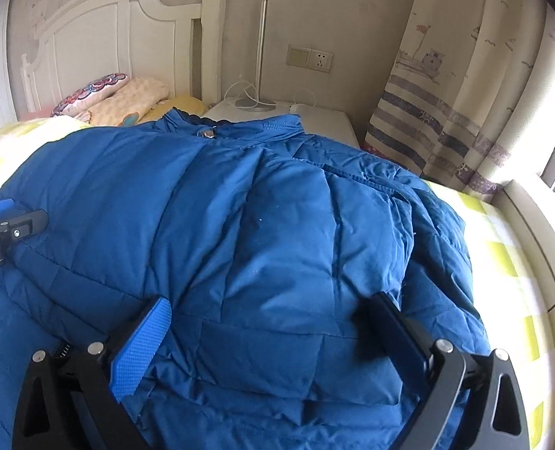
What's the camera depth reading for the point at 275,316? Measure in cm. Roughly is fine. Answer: Roughly 10 cm.
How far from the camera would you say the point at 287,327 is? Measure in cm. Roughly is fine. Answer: Roughly 10 cm.
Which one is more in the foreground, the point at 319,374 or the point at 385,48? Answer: The point at 319,374.
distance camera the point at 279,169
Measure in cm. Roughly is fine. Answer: Roughly 15 cm.
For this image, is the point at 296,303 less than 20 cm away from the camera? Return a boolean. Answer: True
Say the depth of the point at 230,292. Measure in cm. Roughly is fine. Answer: Roughly 10 cm.
